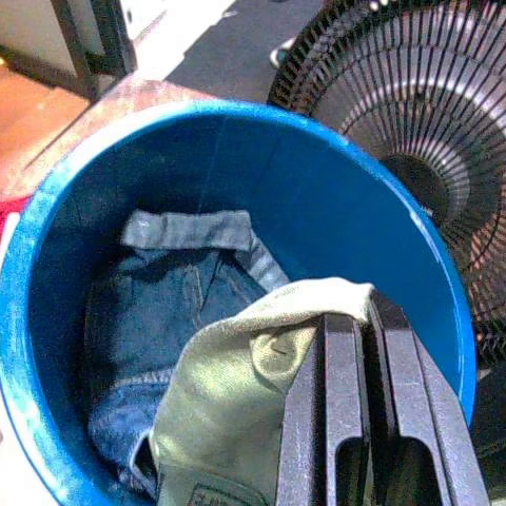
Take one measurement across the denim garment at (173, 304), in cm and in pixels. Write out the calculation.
Real size: about 22.2 cm
Edge pixels: (91, 438), (231, 210)
Size in pixels = sqrt((231 - 91)^2 + (438 - 210)^2) = 268 px
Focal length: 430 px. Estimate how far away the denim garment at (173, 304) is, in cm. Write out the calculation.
Distance from the camera = focal length * real size / size in pixels = 430 * 22.2 / 268 = 35.6 cm
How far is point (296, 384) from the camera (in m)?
0.076
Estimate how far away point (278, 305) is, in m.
0.106
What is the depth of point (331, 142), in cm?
35.2
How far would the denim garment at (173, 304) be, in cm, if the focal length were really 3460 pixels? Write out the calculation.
Distance from the camera = focal length * real size / size in pixels = 3460 * 22.2 / 268 = 286.6 cm
